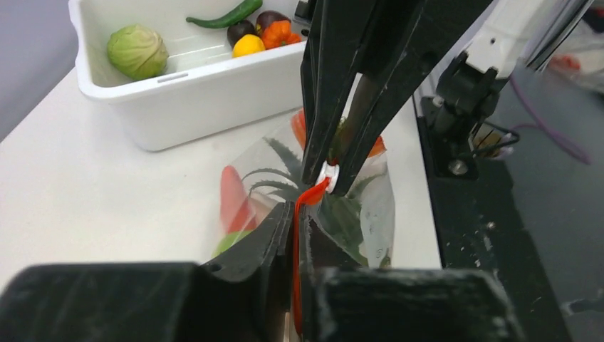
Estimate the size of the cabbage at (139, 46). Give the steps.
Physical span ≈ 9.5 cm
Endpoints: (126, 75), (149, 28)
Span in pixels = √((149 - 126)² + (75 - 28)²) = 52 px
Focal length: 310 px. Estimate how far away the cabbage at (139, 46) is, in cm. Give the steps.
Distance = focal length × physical span / span in pixels = 310 × 9.5 / 52 = 56.6 cm
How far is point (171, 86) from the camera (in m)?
0.389
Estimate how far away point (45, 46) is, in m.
0.615
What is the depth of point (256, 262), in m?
0.081
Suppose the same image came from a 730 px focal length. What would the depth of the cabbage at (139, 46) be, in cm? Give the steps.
Distance = focal length × physical span / span in pixels = 730 × 9.5 / 52 = 133.4 cm
